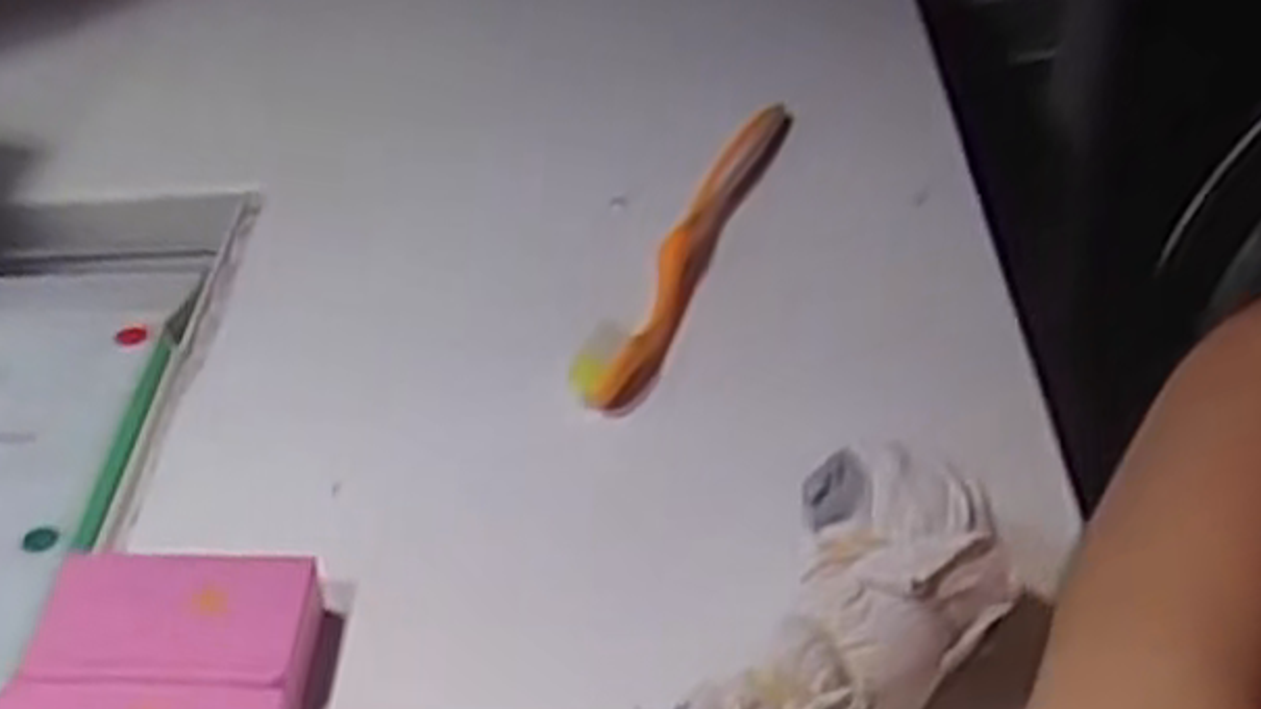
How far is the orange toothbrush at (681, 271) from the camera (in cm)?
49.1
